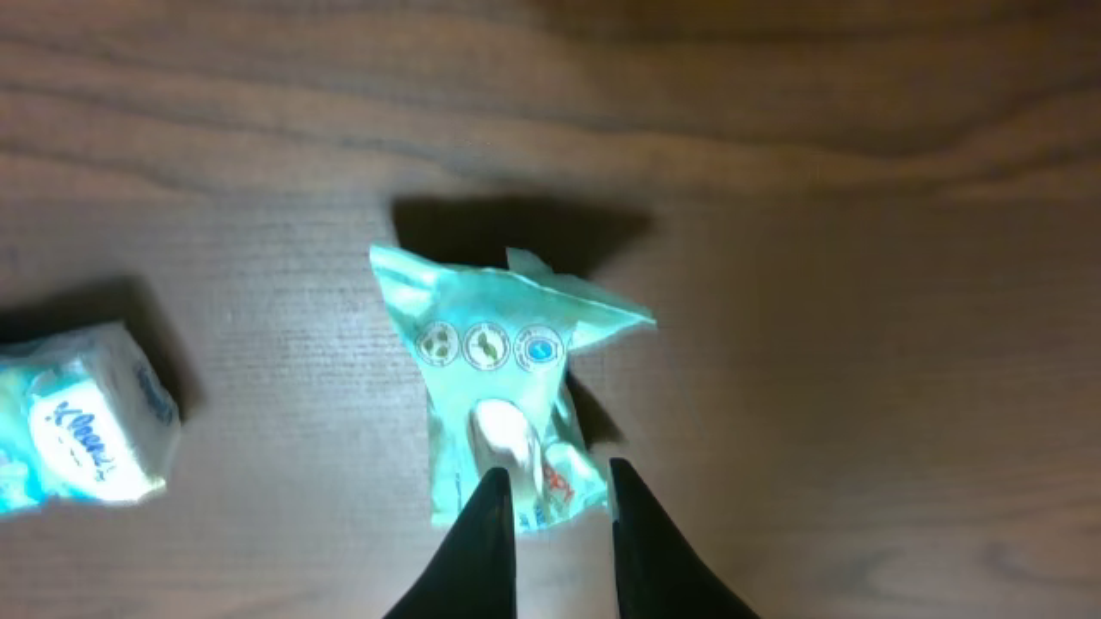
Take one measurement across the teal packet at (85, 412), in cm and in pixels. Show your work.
True size ≈ 5.5 cm
Edges: (78, 330), (93, 503)
Apparent size = sqrt((93 - 78)^2 + (503 - 330)^2) = 174 px
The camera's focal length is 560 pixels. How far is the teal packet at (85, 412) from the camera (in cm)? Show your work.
Depth = focal length * true size / apparent size = 560 * 5.5 / 174 = 17.7 cm
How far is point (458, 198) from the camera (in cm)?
17.7
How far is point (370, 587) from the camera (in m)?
0.251
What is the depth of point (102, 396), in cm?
16.3
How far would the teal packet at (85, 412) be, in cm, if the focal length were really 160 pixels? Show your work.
Depth = focal length * true size / apparent size = 160 * 5.5 / 174 = 5.1 cm
